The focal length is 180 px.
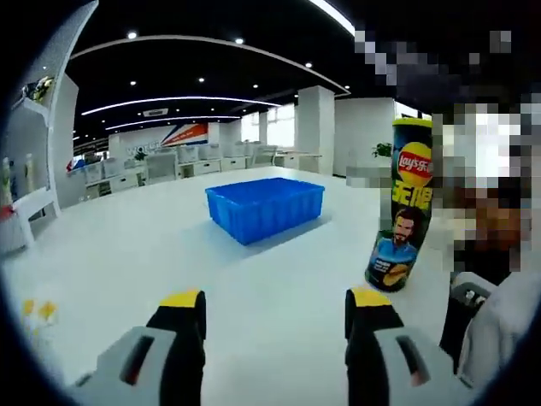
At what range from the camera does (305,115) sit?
421.0 centimetres

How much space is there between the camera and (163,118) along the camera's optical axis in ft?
16.688

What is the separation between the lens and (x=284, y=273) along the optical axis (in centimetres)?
23.4

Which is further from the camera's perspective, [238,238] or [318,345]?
[238,238]

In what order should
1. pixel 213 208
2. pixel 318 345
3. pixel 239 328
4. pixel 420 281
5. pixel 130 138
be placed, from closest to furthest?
pixel 318 345 → pixel 239 328 → pixel 420 281 → pixel 213 208 → pixel 130 138

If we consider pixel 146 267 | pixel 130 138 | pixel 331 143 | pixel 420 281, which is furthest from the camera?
pixel 130 138

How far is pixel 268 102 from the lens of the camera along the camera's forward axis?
5377mm

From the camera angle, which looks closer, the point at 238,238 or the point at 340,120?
the point at 238,238

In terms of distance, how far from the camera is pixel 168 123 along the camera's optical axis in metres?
5.791

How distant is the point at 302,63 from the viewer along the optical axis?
2.753m

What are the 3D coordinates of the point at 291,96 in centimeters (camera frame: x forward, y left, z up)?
(487.4, -61.5, 332.0)

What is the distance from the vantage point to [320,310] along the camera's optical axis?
16.6 cm

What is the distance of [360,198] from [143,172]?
2.344 meters

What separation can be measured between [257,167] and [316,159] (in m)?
1.898

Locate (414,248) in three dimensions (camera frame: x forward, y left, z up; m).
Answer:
(0.150, -0.161, -0.050)

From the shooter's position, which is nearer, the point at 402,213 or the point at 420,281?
the point at 402,213

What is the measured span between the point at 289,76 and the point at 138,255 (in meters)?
4.687

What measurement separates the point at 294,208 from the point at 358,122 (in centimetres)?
496.9

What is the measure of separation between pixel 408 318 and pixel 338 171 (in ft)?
17.152

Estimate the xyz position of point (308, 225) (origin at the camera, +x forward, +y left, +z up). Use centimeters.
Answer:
(38.2, -8.3, -4.8)

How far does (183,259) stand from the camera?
0.254 m

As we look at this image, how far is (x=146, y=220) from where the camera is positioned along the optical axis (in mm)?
390

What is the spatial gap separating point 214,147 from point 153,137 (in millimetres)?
5412
